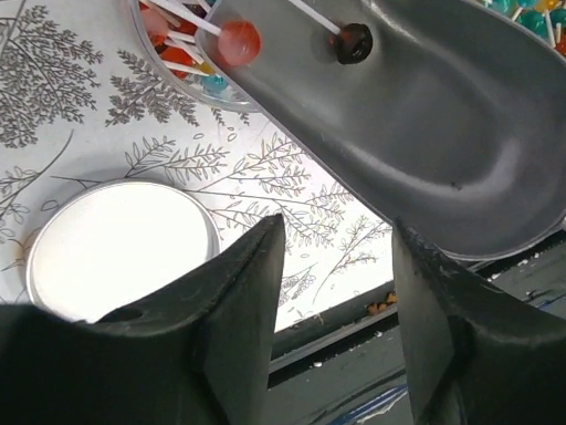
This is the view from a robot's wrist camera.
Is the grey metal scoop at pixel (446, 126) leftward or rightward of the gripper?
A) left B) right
B)
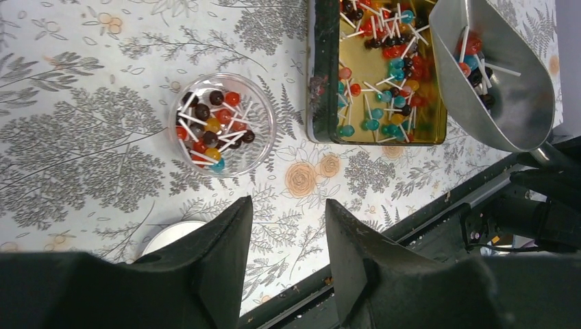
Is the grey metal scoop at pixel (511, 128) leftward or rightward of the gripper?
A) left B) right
B)
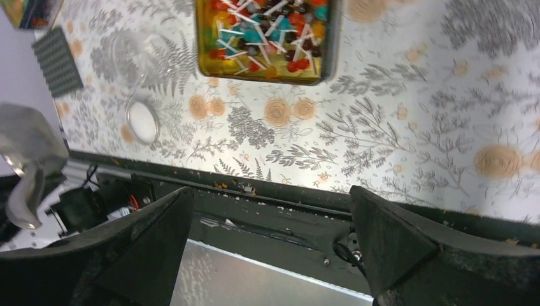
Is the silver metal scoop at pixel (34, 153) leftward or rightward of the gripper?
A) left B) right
A)
